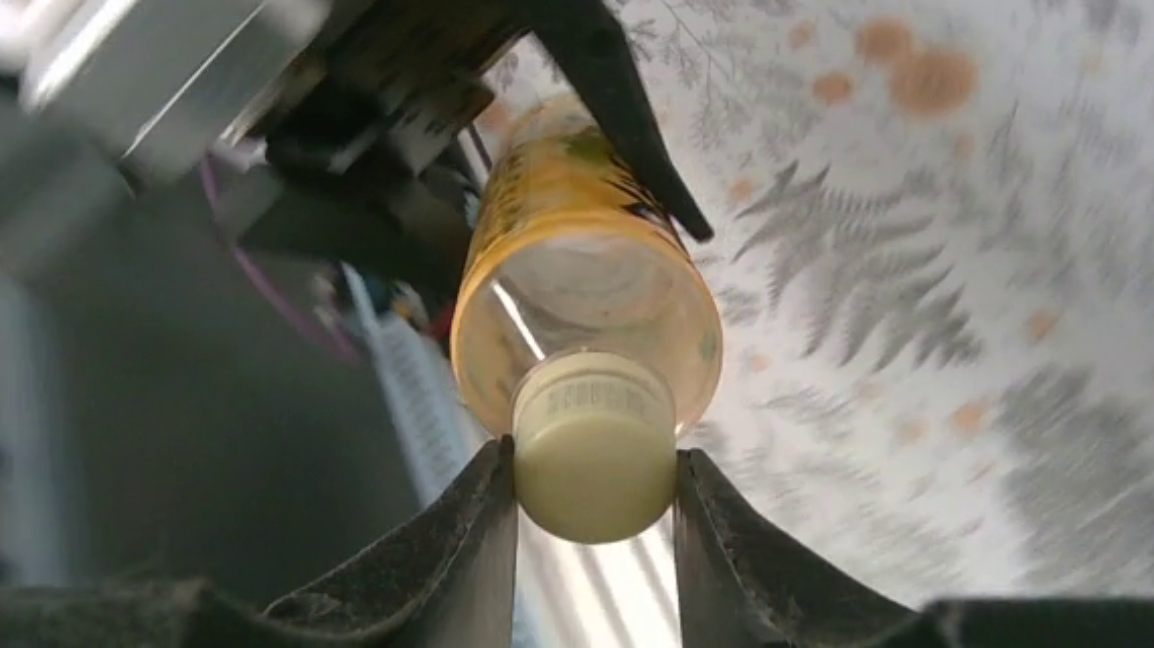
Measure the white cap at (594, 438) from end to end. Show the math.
True size ≈ 3.4 cm
Edge pixels: (594, 353), (594, 541)
Size in the image = 541 - 353 = 188 px
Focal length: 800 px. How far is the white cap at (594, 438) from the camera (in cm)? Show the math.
Distance = focal length * true size / size in the image = 800 * 3.4 / 188 = 14.5 cm
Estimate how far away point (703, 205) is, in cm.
48.6
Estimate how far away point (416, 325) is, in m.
0.54
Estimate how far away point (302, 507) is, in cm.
54.6
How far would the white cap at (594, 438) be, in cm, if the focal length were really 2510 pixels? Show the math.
Distance = focal length * true size / size in the image = 2510 * 3.4 / 188 = 45.4 cm
